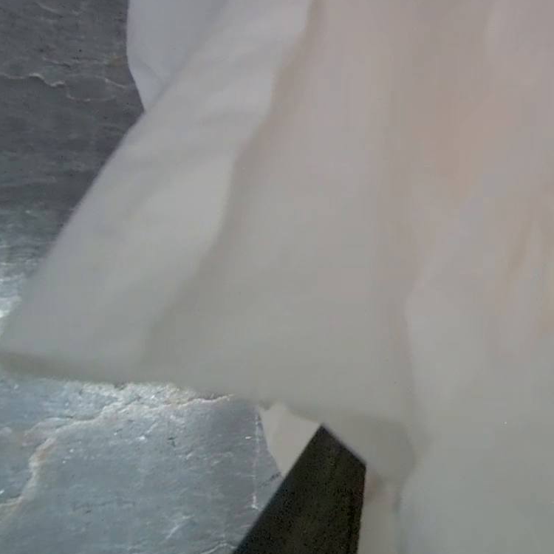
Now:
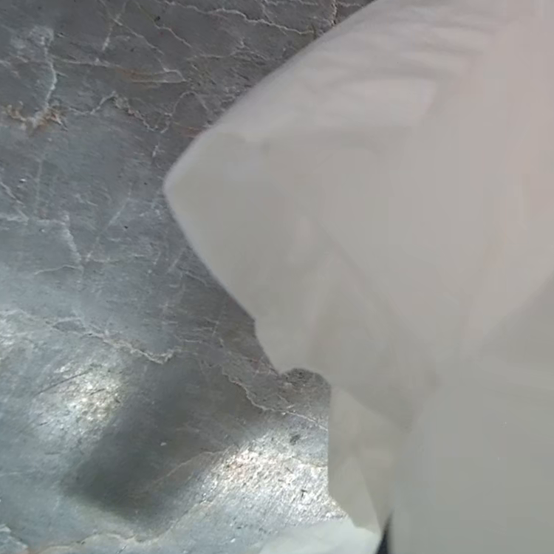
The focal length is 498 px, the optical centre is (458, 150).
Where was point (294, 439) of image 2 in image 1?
[113, 380]
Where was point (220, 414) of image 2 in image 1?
out of view
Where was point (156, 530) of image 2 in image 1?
out of view
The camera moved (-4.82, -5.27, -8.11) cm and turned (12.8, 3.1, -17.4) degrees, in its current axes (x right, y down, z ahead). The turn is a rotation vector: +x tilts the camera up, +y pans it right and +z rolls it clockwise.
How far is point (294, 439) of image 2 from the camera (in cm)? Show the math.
Same point in image 1: (113, 380)
Lens distortion: small, but non-square pixels can throw off triangulation
Depth by eye ≈ 19.1 cm
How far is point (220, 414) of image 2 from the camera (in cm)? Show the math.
Same point in image 1: out of view, so can't triangulate
Depth by eye ≈ 17.7 cm
